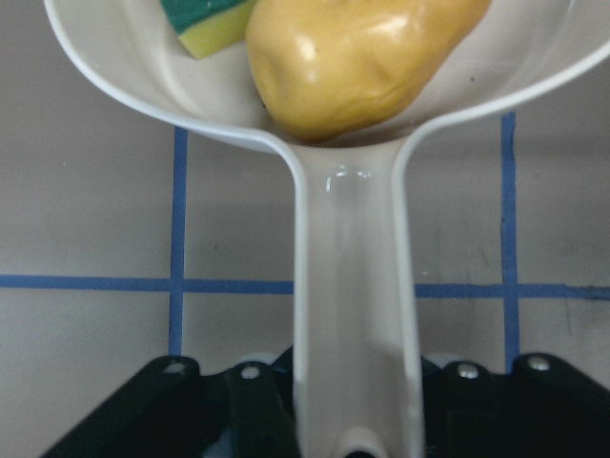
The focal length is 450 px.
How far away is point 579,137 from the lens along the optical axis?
0.31 m

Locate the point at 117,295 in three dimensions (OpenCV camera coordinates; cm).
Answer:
(-14.2, 4.9, 32.5)

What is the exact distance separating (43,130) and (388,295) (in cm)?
32.0

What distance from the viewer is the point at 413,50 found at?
15.0 cm

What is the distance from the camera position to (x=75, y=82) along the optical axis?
337 millimetres

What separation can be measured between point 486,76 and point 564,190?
0.571 feet

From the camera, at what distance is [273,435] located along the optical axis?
85 millimetres

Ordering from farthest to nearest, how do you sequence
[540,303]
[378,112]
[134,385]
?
[540,303] → [378,112] → [134,385]

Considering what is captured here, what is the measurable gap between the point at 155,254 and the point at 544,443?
0.28 metres

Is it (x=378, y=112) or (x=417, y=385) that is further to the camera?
(x=378, y=112)

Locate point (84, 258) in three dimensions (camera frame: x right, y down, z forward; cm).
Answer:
(-16.8, 2.2, 32.8)

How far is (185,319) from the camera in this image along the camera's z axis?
1.052 feet

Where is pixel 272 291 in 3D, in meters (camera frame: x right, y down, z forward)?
(-0.029, 0.045, 0.318)

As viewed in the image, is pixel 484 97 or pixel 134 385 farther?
pixel 484 97

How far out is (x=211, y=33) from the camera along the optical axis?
0.18 m

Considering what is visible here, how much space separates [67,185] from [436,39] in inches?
11.44

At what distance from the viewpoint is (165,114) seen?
0.14 m

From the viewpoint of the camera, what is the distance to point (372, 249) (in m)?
0.14

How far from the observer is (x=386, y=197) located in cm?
13.5

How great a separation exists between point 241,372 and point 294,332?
2.1cm

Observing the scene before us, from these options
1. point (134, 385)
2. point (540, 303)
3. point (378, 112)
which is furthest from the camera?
point (540, 303)

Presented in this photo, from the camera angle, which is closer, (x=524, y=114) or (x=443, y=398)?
(x=443, y=398)

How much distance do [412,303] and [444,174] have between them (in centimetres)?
21.2
